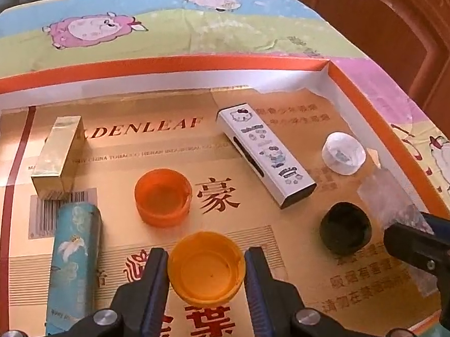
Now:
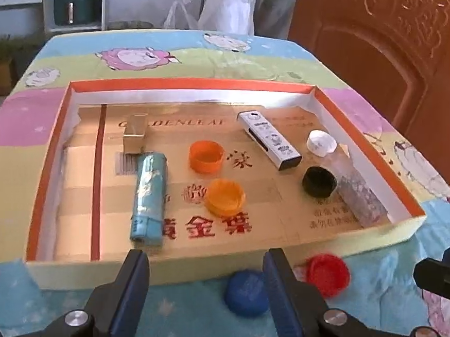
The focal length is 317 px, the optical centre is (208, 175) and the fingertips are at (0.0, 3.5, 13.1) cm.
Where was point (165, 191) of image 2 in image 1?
[96, 267]
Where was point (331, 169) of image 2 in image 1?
[365, 203]
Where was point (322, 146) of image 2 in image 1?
[344, 158]
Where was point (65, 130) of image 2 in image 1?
out of view
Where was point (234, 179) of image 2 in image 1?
[213, 229]
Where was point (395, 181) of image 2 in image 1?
[437, 204]
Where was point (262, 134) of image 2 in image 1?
[254, 147]
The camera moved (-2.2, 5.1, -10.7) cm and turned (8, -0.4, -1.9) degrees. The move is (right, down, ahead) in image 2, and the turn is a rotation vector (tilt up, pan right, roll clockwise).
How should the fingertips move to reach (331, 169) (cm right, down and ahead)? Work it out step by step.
Same point in image 1: (365, 203)
Lens distortion: large, but it has little effect on this depth
Corrected for the turn = (365, 203) rotated by (-8, 0.4, 1.9) degrees = (370, 254)
Parallax in y = 254 − 169 = 85 px
Pixels from centre = 254 − 175 = 79 px
Depth = (focal length × move down − pixels from centre × move ahead) ÷ parallax = (317 × 5.1 − 79 × (-10.7)) ÷ 85 = (1616.7 − (-845.3)) ÷ 85 = 2462 ÷ 85 = 29.0 cm
Right of the camera ≈ 11.8 cm
Down from the camera ≈ -0.6 cm
Offset = (right, down, depth) − fingertips = (11.8, -0.6, 29.0) − (0.0, 3.5, 13.1) = (11.8, -4.1, 15.9) cm
Would the fingertips close on that exact spot? no
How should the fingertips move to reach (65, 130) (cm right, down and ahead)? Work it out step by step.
Same point in image 1: out of view, so can't triangulate
Estimated depth ≈ 27.6 cm
Right of the camera ≈ -13.5 cm
Down from the camera ≈ -4.3 cm
Offset = (right, down, depth) − fingertips = (-13.5, -4.3, 27.6) − (0.0, 3.5, 13.1) = (-13.5, -7.8, 14.5) cm
Would the fingertips close on that exact spot? no
